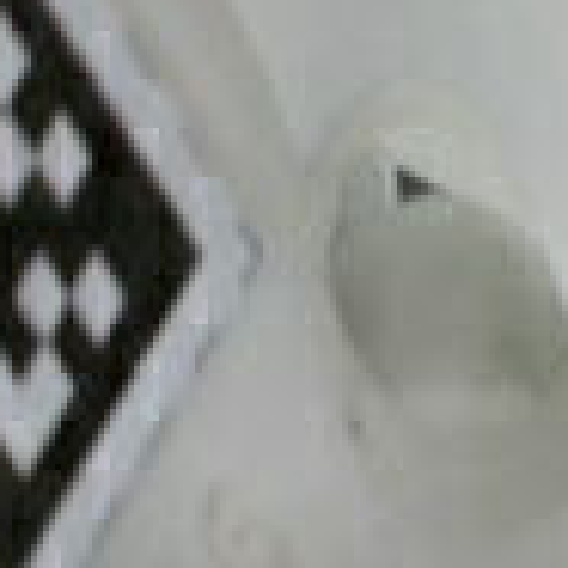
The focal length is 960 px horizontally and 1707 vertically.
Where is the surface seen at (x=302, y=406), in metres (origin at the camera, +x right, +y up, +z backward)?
(0.001, -0.004, -0.058)

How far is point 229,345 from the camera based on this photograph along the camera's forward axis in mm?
57

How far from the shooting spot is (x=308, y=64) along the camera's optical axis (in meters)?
0.172

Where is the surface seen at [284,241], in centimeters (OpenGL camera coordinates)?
(0.0, 0.1, -5.6)

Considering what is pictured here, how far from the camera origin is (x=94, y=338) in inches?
2.28

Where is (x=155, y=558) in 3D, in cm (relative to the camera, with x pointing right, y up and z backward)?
(-0.8, -0.9, -6.1)

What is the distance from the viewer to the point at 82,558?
6.1cm

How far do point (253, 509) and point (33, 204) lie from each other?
1.6 centimetres

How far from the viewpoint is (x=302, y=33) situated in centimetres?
17.1

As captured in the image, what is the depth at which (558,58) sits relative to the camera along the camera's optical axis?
0.167 meters

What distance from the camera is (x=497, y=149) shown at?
0.558ft

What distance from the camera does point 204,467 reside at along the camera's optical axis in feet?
0.194

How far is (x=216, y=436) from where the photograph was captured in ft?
0.193
